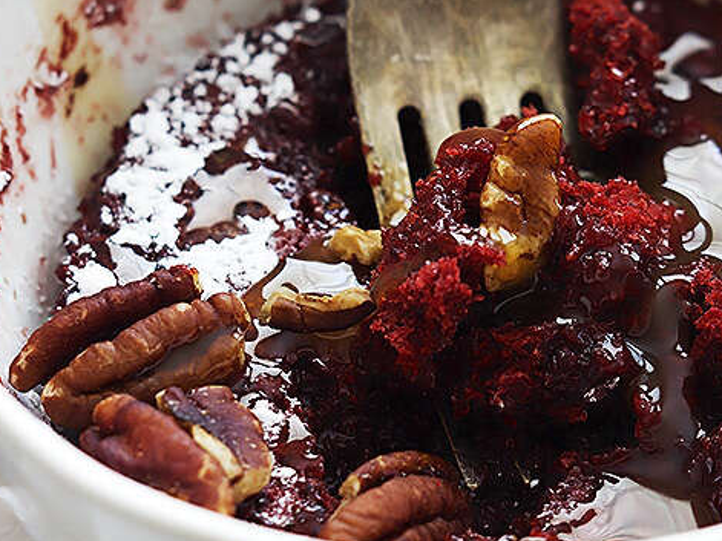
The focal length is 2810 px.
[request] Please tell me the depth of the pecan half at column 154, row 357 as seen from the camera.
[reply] 28.9 centimeters
